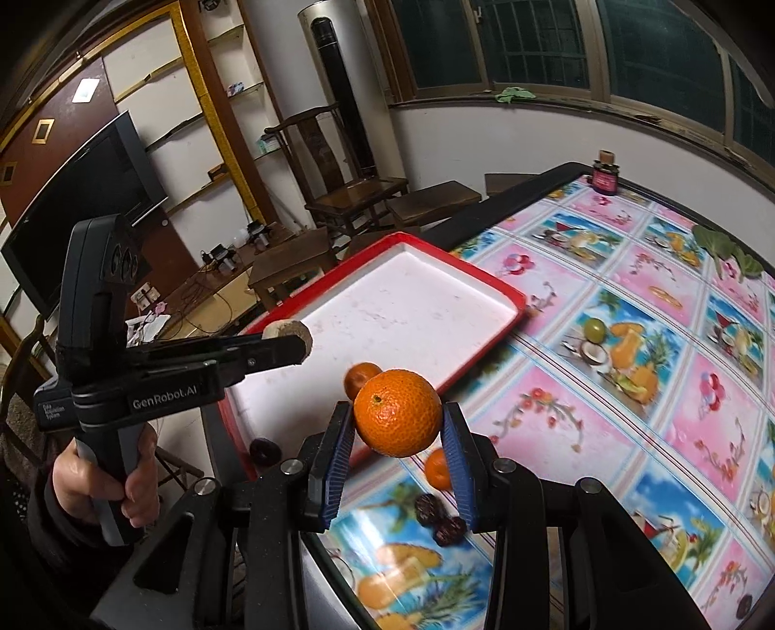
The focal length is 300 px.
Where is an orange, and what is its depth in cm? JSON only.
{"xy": [396, 410], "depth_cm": 10.3}
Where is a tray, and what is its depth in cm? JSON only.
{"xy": [405, 305], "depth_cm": 33.4}
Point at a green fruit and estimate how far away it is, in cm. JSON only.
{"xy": [596, 331], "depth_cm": 24.4}
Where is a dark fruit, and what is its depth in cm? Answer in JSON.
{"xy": [429, 510], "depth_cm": 18.2}
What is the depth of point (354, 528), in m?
0.192
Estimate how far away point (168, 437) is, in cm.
125.1
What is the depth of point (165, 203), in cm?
134.1
